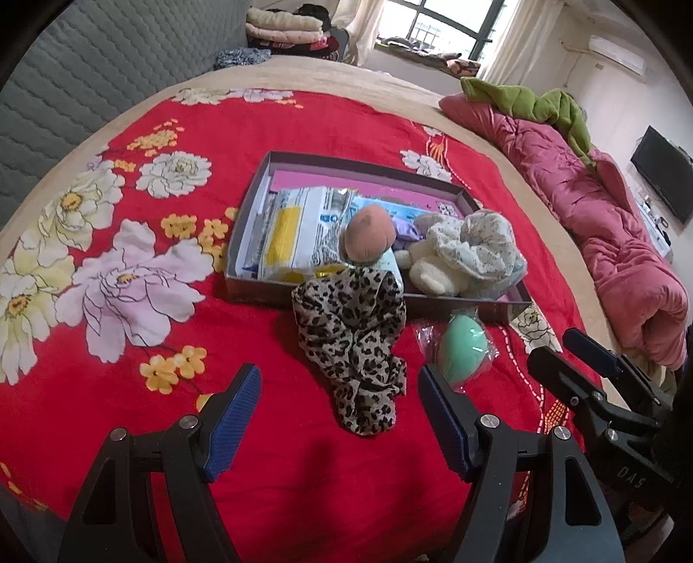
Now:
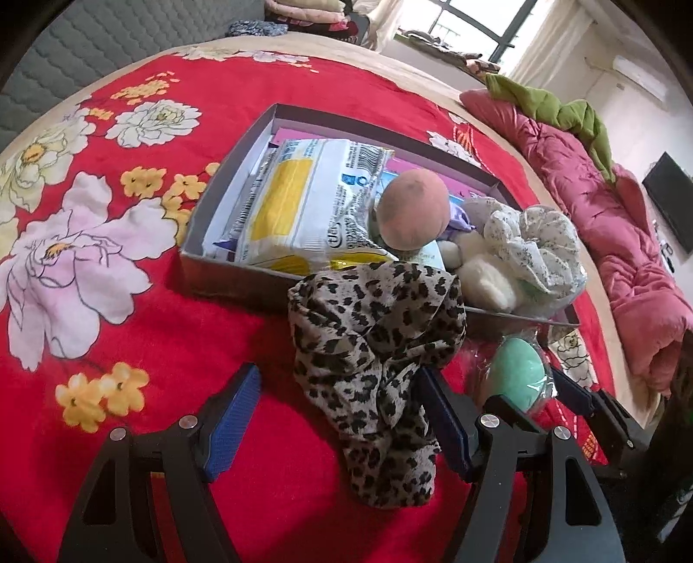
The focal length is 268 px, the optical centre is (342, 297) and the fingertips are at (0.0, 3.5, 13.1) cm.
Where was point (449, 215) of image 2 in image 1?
[397, 233]
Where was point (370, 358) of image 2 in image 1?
[342, 328]
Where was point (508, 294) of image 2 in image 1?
[445, 282]
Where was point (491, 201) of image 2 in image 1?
[434, 216]
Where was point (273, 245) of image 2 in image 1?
[281, 267]
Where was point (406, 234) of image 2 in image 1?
[361, 252]
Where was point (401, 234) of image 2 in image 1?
[358, 252]
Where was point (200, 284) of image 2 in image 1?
[238, 295]
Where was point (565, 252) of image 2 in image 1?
[497, 246]
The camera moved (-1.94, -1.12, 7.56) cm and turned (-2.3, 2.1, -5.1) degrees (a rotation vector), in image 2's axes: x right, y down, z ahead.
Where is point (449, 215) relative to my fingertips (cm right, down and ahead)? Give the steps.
Match in image 1: (397, 233)
Lens distortion: too large to triangulate
Depth ≈ 13.1 cm
Right of the camera ≈ 5.8 cm
Down from the camera ≈ -4.4 cm
From the fingertips = (right, down, depth) − fingertips = (5.8, -4.4, 13.1) − (0.0, 3.5, 13.1) = (5.8, -7.9, 0.0) cm
Would closing now pinch that exact spot? no
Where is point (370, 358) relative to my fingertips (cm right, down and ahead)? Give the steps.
Match in image 1: (342, 328)
Lens distortion: small
With the camera's turn undone = (342, 328) rotated by (2.3, -2.1, 5.1) degrees = (330, 317)
Parallax in y = 317 − 358 = -41 px
Pixels from centre = 317 − 297 = 20 px
Depth = (focal length × move down − pixels from centre × move ahead) / parallax = (268 × (-1.12) − 20 × 7.56) / (-41) = (-300.16 − 151.2) / (-41) = -451.36 / (-41) = 11.0 cm
Right of the camera = (x − centre x) × depth / focal length = (370 − 342) × 11.0 / 268 = 1.1 cm
Down from the camera = (y − centre y) × depth / focal length = (358 − 297) × 11.0 / 268 = 2.5 cm
From the fingertips = (right, down, depth) − fingertips = (1.1, 2.5, 11.0) − (0.0, 3.5, 13.1) = (1.1, -1.0, -2.1) cm
Would closing now pinch that exact spot? maybe
